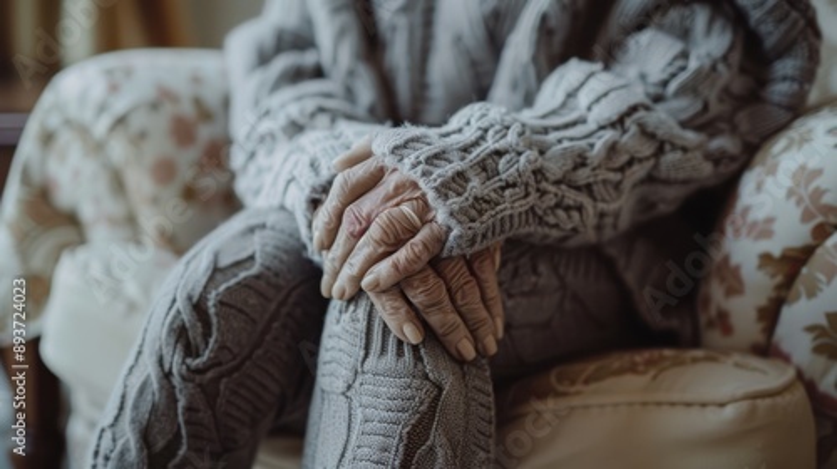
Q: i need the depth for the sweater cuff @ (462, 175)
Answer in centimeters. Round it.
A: 92 cm.
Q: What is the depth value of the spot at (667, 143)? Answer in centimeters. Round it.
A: 106 cm.
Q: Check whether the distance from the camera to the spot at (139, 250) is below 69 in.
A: Yes.
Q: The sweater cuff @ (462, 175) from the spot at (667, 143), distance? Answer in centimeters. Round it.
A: 23 cm.
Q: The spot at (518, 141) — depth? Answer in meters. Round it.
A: 0.96 m.
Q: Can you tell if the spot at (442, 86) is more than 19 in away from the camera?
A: Yes.
